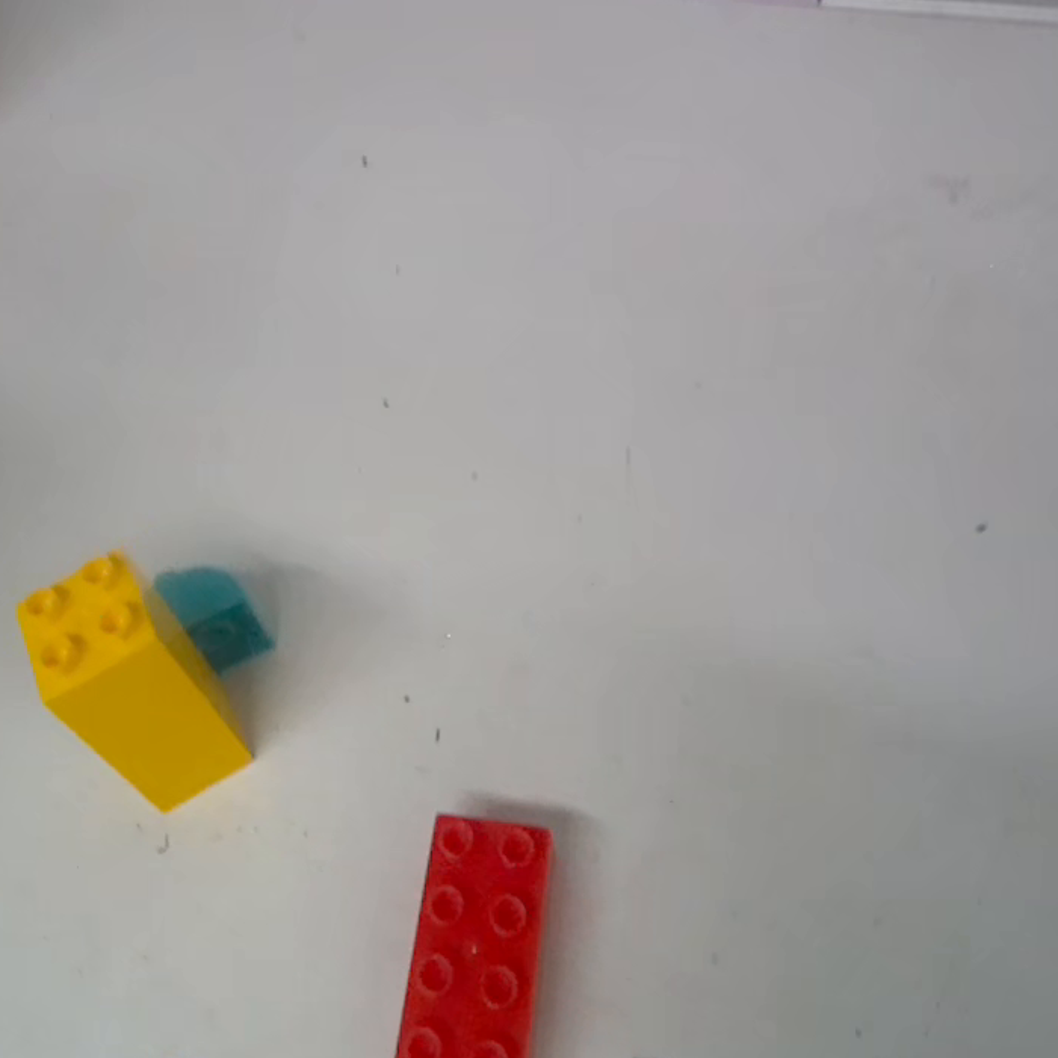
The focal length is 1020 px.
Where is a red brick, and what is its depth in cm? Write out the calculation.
Location: (472, 960)
Opposite edges: (412, 956), (539, 970)
Size in pixels = sqrt((539 - 412)^2 + (970 - 956)^2) = 128 px
Physical size ≈ 3.3 cm
Depth = focal length * physical size / size in pixels = 1020 * 3.3 / 128 = 26.3 cm
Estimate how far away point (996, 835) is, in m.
0.272
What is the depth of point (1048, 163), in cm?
39.7
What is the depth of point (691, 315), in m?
0.389
